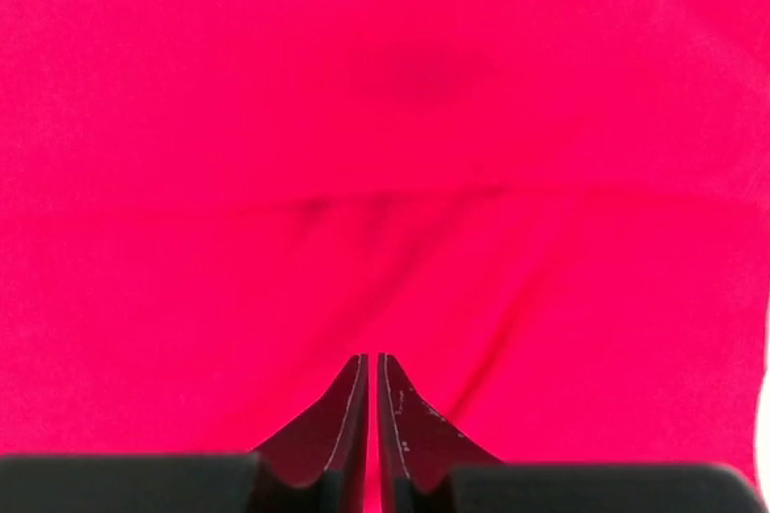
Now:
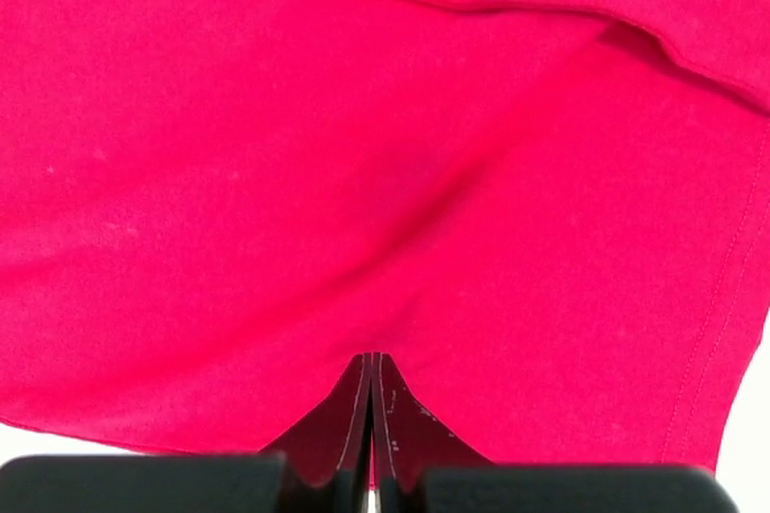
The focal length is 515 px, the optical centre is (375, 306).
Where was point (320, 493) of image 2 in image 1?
on the gripper
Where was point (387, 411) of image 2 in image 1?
on the gripper
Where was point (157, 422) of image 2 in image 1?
out of view
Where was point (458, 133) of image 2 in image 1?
hidden
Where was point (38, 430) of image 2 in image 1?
out of view
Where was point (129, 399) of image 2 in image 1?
out of view
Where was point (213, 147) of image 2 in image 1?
hidden
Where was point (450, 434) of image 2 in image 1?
on the gripper
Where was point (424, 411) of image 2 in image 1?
on the gripper
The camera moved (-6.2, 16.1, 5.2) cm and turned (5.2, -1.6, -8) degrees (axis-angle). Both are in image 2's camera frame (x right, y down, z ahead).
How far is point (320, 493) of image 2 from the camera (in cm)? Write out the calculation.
Match in image 1: it moves with the camera, so can't triangulate
Depth by eye ≈ 4.2 cm
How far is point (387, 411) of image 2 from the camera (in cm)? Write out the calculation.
Match in image 1: it moves with the camera, so can't triangulate
Depth by eye ≈ 9.9 cm
